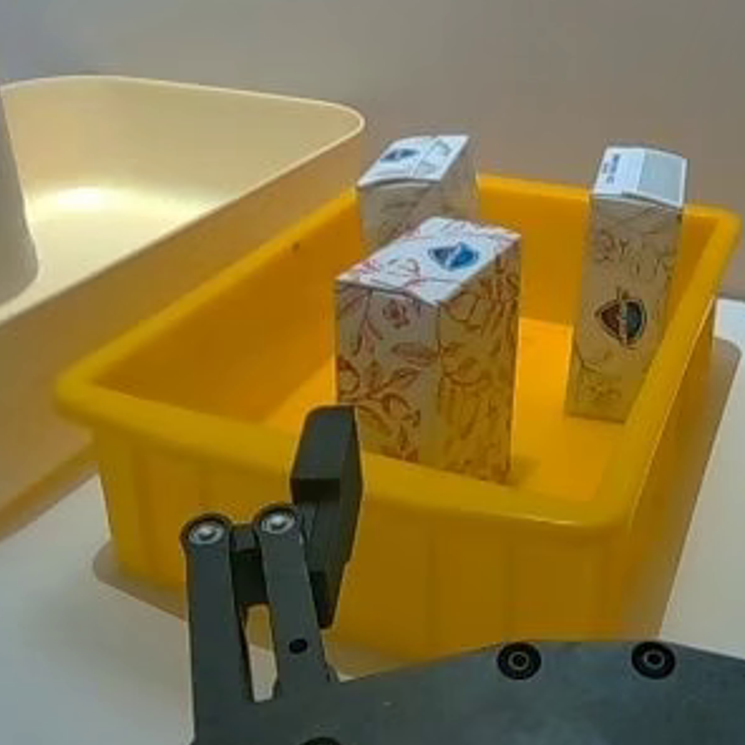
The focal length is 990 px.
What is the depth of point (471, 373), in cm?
31.6
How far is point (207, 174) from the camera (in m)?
0.618
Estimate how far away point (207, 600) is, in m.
0.136
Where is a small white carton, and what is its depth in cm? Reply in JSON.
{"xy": [638, 200], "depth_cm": 37.1}
